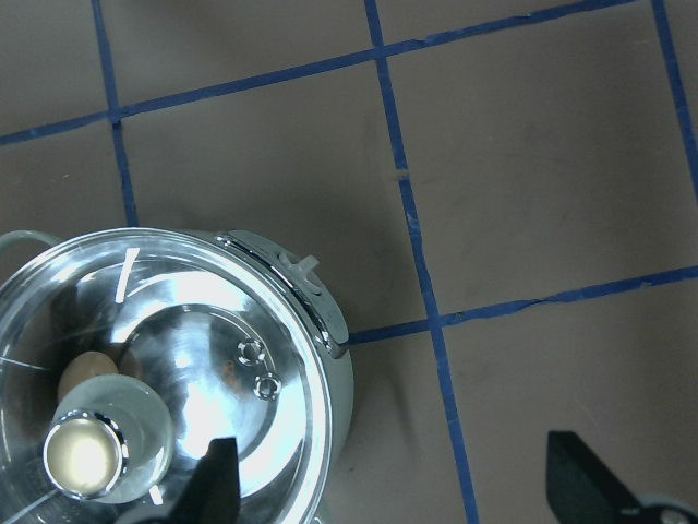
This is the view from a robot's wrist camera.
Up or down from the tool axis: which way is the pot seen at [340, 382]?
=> Down
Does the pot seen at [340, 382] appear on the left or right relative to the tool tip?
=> Left
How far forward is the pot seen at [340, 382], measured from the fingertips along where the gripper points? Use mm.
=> 172 mm
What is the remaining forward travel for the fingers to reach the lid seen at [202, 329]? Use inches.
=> 9.3 in
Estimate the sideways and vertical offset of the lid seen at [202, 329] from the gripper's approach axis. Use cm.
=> Left: 13.0 cm, down: 2.1 cm
